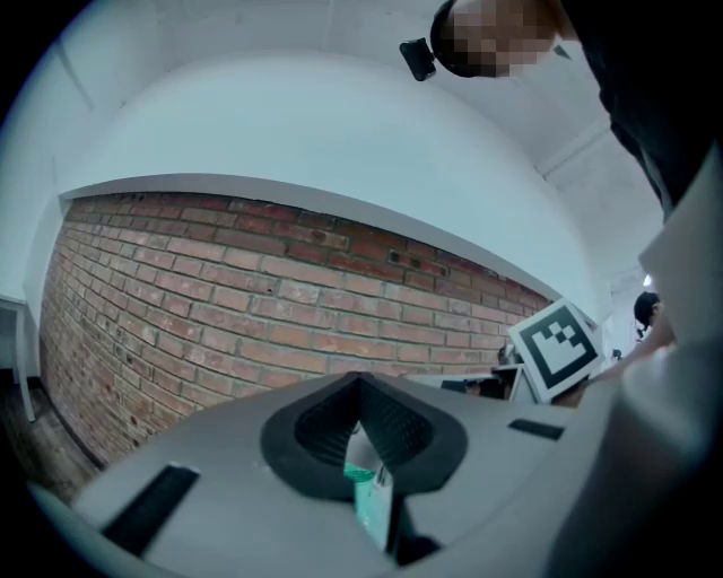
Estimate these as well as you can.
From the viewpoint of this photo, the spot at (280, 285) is 437 millimeters away.
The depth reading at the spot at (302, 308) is 439 millimeters.
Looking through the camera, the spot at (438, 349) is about 512 millimeters away.
